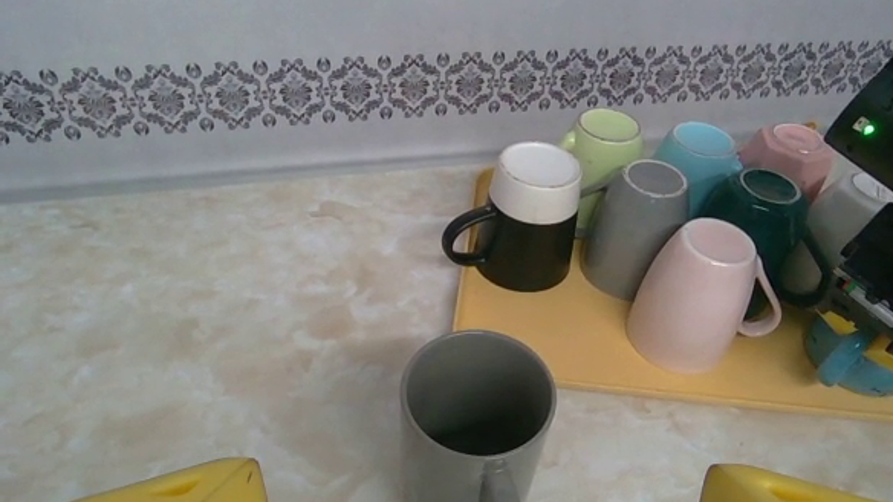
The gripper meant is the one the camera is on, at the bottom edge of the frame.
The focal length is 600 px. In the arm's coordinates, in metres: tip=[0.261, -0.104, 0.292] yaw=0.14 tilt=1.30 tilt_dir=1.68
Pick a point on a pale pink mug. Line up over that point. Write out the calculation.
Pale pink mug: pixel (696, 297)
Spot straight below the gripper: below the image
Offset right in the image ≈ 0.172 m
Offset up in the image ≈ 0.258 m
Image right, in the arm's axes = (cos(yaw), sin(yaw)) = (cos(0.14), sin(0.14)) = (0.990, 0.140)
Image up, in the arm's axes = (-sin(yaw), cos(yaw)) = (-0.140, 0.990)
Move = offset right × image right + offset up × image up = 0.172 × (0.990, 0.140) + 0.258 × (-0.140, 0.990) = (0.134, 0.279) m
Target = tip + move = (0.261, -0.104) + (0.134, 0.279) = (0.395, 0.175) m
Length of the move = √(0.134² + 0.279²) = 0.310 m
Lined up already (within 0.02 m)? 0.310 ≥ 0.02, so no
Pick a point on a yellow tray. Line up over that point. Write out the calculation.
Yellow tray: pixel (612, 358)
Spot straight below the gripper: below the image
Offset right in the image ≈ 0.131 m
Offset up in the image ≈ 0.261 m
Image right, in the arm's axes = (cos(yaw), sin(yaw)) = (cos(0.14), sin(0.14)) = (0.990, 0.140)
Image up, in the arm's axes = (-sin(yaw), cos(yaw)) = (-0.140, 0.990)
Move = offset right × image right + offset up × image up = 0.131 × (0.990, 0.140) + 0.261 × (-0.140, 0.990) = (0.093, 0.277) m
Target = tip + move = (0.261, -0.104) + (0.093, 0.277) = (0.354, 0.173) m
Length of the move = √(0.093² + 0.277²) = 0.292 m
Lined up already (within 0.02 m)? 0.292 ≥ 0.02, so no
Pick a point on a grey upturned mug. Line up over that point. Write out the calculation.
Grey upturned mug: pixel (635, 228)
Spot straight below the gripper: below the image
Offset right in the image ≈ 0.142 m
Offset up in the image ≈ 0.331 m
Image right, in the arm's axes = (cos(yaw), sin(yaw)) = (cos(0.14), sin(0.14)) = (0.990, 0.140)
Image up, in the arm's axes = (-sin(yaw), cos(yaw)) = (-0.140, 0.990)
Move = offset right × image right + offset up × image up = 0.142 × (0.990, 0.140) + 0.331 × (-0.140, 0.990) = (0.094, 0.348) m
Target = tip + move = (0.261, -0.104) + (0.094, 0.348) = (0.355, 0.244) m
Length of the move = √(0.094² + 0.348²) = 0.360 m
Lined up already (within 0.02 m)? 0.360 ≥ 0.02, so no
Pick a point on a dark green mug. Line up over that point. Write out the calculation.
Dark green mug: pixel (765, 213)
Spot straight below the gripper: below the image
Offset right in the image ≈ 0.231 m
Offset up in the image ≈ 0.321 m
Image right, in the arm's axes = (cos(yaw), sin(yaw)) = (cos(0.14), sin(0.14)) = (0.990, 0.140)
Image up, in the arm's axes = (-sin(yaw), cos(yaw)) = (-0.140, 0.990)
Move = offset right × image right + offset up × image up = 0.231 × (0.990, 0.140) + 0.321 × (-0.140, 0.990) = (0.184, 0.350) m
Target = tip + move = (0.261, -0.104) + (0.184, 0.350) = (0.445, 0.246) m
Length of the move = √(0.184² + 0.350²) = 0.395 m
Lined up already (within 0.02 m)? 0.395 ≥ 0.02, so no
